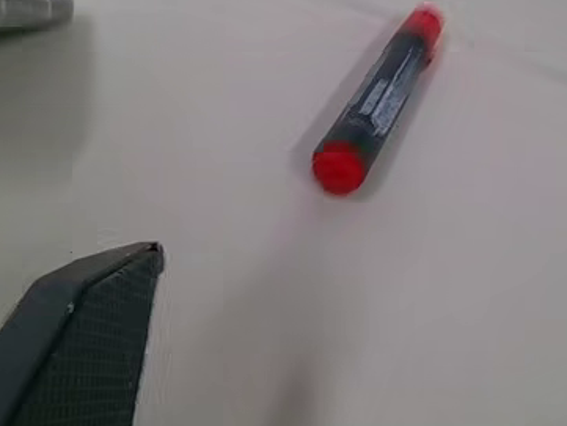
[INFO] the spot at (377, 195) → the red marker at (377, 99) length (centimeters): 4.0
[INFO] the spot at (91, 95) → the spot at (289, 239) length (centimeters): 9.7
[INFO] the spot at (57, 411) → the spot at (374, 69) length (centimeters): 20.2
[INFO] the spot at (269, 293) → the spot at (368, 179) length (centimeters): 6.3
